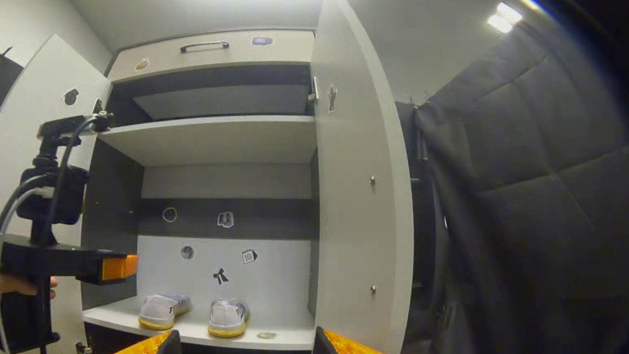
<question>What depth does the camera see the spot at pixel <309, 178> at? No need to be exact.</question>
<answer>roughly 72 centimetres</answer>
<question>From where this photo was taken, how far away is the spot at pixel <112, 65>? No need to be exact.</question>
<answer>roughly 47 centimetres</answer>
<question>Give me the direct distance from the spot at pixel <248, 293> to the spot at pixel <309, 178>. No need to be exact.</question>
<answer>roughly 38 centimetres</answer>
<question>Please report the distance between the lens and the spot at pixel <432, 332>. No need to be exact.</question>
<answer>roughly 85 centimetres</answer>
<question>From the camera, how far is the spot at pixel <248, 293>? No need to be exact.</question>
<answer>roughly 60 centimetres</answer>
